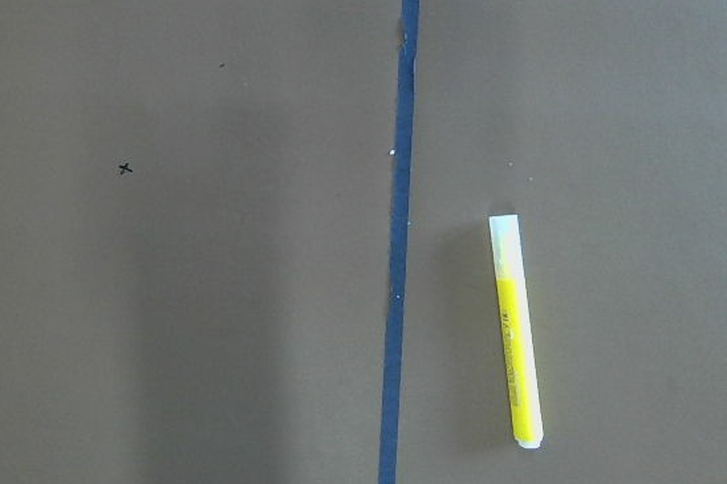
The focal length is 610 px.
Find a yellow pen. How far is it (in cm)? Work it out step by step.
Pixel: (516, 329)
Endpoints: (502, 216), (530, 447)
Size in pixels = √((530 − 502)² + (447 − 216)²) = 233 px
Physical size ≈ 13.1 cm
Distance = focal length × physical size ÷ size in pixels = 610 × 13.1 ÷ 233 = 34.3 cm
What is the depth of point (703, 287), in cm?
34.9
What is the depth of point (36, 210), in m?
0.374
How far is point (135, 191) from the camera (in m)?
0.369
